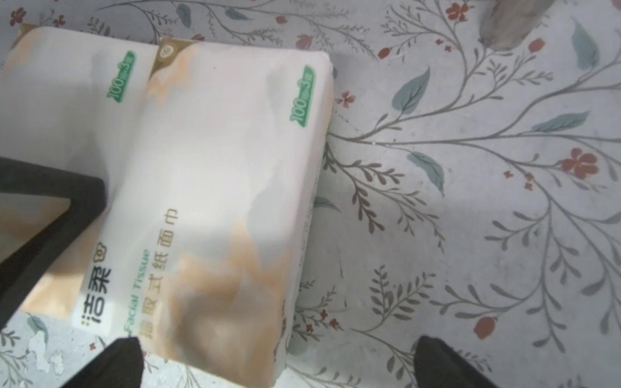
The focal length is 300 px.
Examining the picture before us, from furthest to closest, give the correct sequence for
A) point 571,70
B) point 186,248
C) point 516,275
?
1. point 571,70
2. point 516,275
3. point 186,248

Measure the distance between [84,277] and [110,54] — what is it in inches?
4.11

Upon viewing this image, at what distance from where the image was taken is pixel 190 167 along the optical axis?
0.12 m

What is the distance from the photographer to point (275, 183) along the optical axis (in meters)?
0.12

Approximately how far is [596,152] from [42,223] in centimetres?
27.8

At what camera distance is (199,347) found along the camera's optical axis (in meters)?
0.11

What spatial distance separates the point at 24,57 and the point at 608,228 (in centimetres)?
31.4

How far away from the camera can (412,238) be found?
0.556ft

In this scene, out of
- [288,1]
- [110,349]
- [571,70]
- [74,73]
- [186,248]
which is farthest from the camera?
[288,1]

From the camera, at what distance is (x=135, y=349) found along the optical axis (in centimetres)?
9.1

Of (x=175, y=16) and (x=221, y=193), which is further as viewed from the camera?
(x=175, y=16)

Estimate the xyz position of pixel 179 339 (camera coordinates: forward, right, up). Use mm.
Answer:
(109, -50, -52)

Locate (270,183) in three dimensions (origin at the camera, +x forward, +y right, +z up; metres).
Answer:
(0.120, -0.017, 0.004)

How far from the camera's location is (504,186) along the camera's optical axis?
17.3 centimetres

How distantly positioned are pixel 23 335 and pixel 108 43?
0.578 feet

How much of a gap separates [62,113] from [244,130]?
0.318ft

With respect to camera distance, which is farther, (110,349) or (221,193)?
(221,193)

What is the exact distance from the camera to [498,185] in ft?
0.57

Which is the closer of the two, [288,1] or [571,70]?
[571,70]

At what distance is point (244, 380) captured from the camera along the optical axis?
4.20 inches

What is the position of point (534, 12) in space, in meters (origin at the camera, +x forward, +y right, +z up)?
(0.164, 0.113, 0.087)

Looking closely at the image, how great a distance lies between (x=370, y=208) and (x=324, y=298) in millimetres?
54

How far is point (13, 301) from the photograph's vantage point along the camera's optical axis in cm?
8.5
